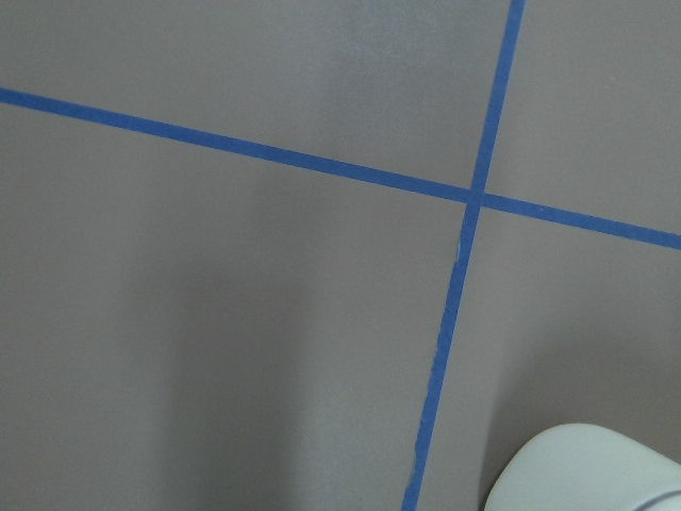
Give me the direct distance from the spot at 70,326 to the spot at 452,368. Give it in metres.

I get 0.267 metres.

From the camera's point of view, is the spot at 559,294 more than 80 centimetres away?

no

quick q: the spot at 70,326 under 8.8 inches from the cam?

no

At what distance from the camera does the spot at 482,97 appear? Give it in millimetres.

Around 347 millimetres.

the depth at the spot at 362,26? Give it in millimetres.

About 347 millimetres from the camera.

